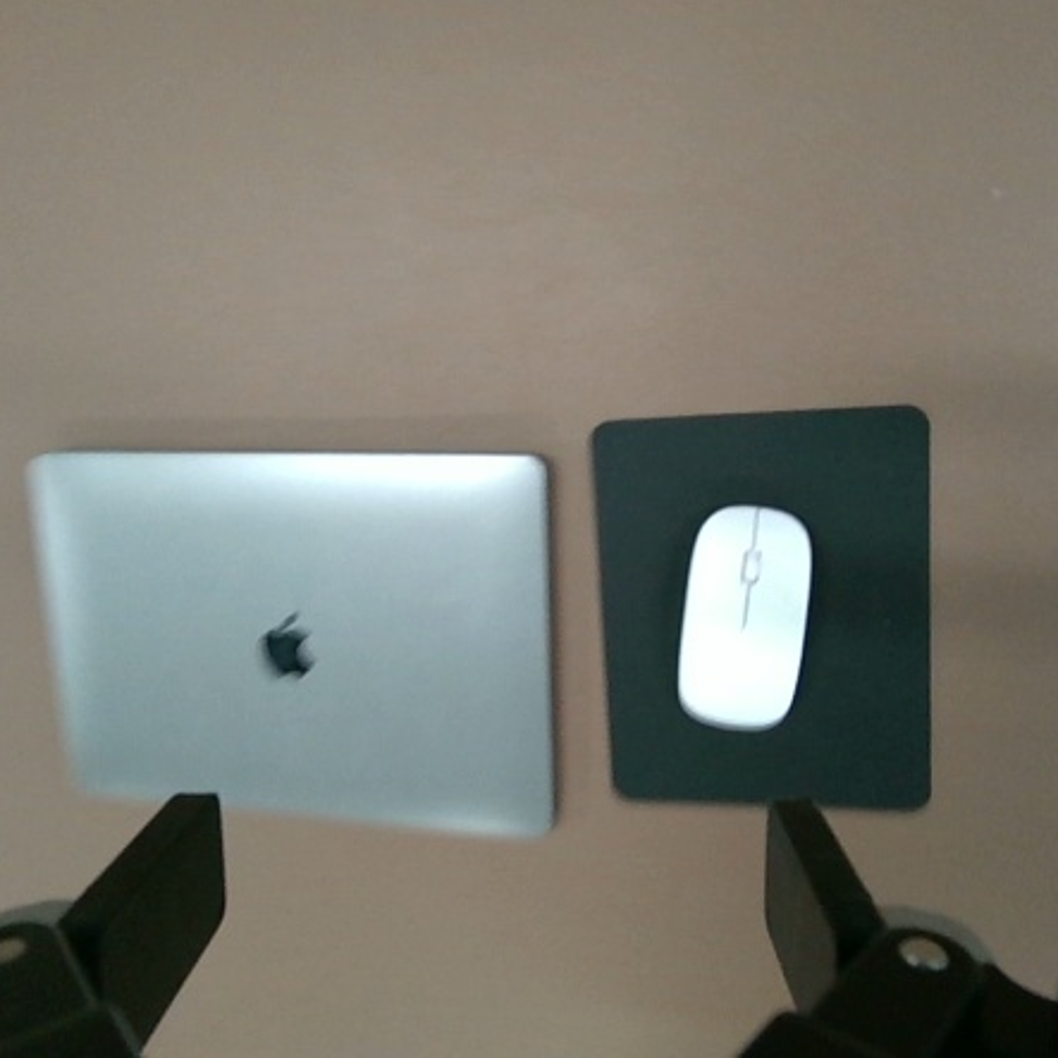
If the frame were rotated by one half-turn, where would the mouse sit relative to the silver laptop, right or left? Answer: left
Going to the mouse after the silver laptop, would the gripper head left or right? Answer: right
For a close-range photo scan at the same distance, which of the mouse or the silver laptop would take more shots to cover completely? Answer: the silver laptop
